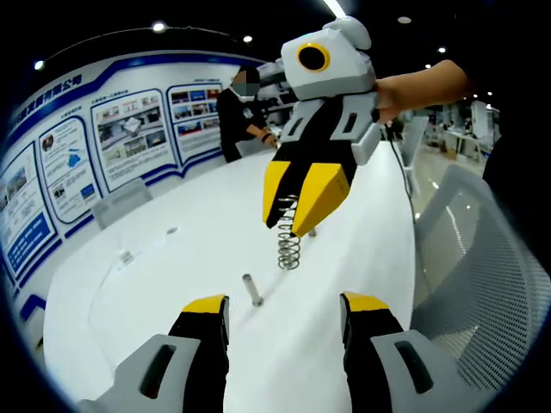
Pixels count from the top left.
the metal pin at pixel (251, 289) camera range (inches)	8.6
the point at (179, 89) camera range (inches)	67.9
the point at (145, 266) camera range (inches)	13.4
the point at (339, 330) camera range (inches)	7.1
